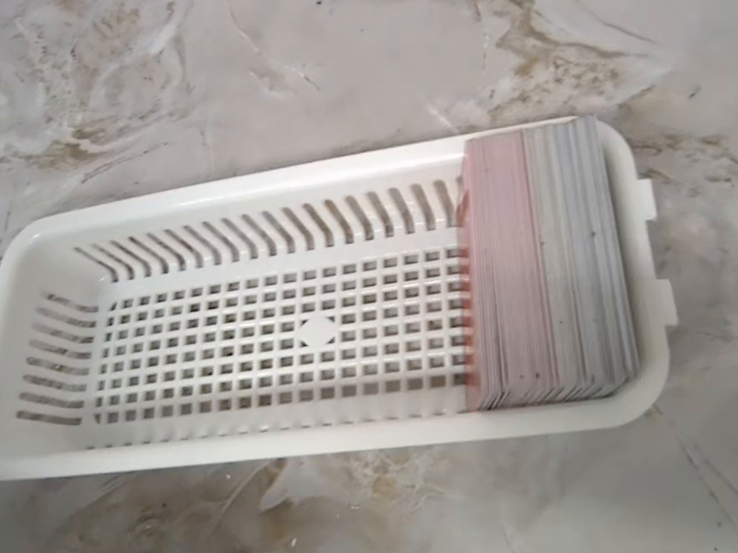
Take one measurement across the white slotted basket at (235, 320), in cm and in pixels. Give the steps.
Real size ~ 10.8 cm
Edges: (300, 166), (326, 452)
Apparent size = sqrt((326 - 300)**2 + (452 - 166)**2) = 287 px
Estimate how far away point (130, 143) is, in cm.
31.7
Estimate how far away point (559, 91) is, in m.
0.27
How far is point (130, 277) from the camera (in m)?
0.29
